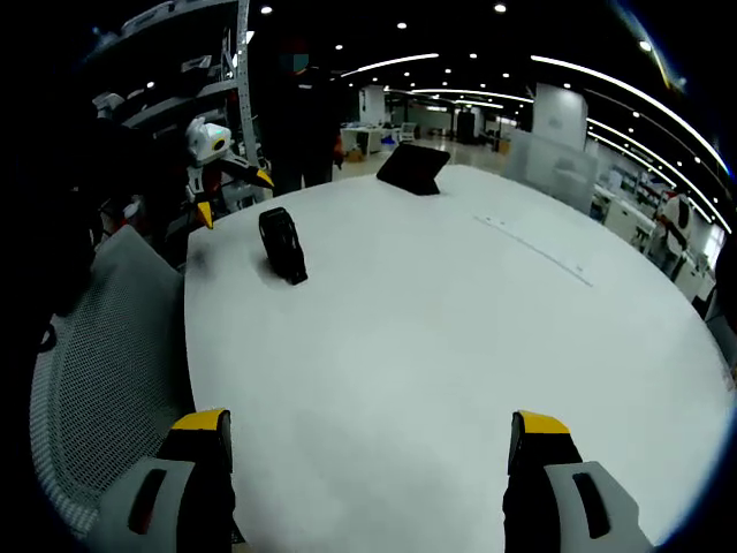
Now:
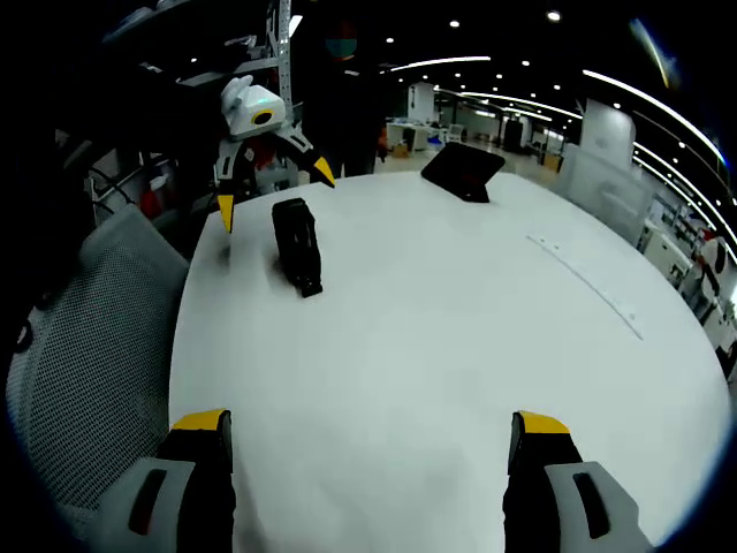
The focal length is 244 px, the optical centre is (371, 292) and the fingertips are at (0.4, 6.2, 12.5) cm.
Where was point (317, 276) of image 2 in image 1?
[302, 269]
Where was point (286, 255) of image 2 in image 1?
[273, 256]
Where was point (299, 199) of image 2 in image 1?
[280, 208]
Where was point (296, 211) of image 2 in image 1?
[279, 218]
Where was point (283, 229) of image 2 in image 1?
[272, 234]
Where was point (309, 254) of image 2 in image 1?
[294, 253]
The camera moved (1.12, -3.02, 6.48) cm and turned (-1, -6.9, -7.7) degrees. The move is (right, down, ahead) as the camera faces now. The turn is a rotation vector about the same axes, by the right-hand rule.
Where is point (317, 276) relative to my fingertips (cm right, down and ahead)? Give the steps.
Same point in image 1: (302, 269)
Lens distortion: small
With the camera's turn undone = (302, 269) rotated by (1, 6.9, 7.7) degrees = (336, 258)
Shift in x = 336 - 317 = 19 px
Pixels from centre = 336 - 371 = -35 px
Depth = (focal length × move right - pixels from centre × move ahead) / shift = (244 × 1.12 - (-35) × 6.48) / 19 = (273.28 - (-226.8)) / 19 = 500.08 / 19 = 26.3 cm
Right of the camera ≈ -6.0 cm
Down from the camera ≈ -1.7 cm
Offset = (right, down, depth) - fingertips = (-6.0, -1.7, 26.3) - (0.4, 6.2, 12.5) = (-6.4, -7.9, 13.8) cm
Between the fingers? no
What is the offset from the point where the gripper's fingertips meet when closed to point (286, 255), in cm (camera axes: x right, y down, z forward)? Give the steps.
Same point in image 1: (273, 256)
Lens distortion: too large to triangulate
Depth ≈ 27.4 cm
Right of the camera ≈ -10.1 cm
Down from the camera ≈ -4.4 cm
Offset = (right, down, depth) - fingertips = (-10.1, -4.4, 27.4) - (0.4, 6.2, 12.5) = (-10.5, -10.6, 14.9) cm
Between the fingers? no
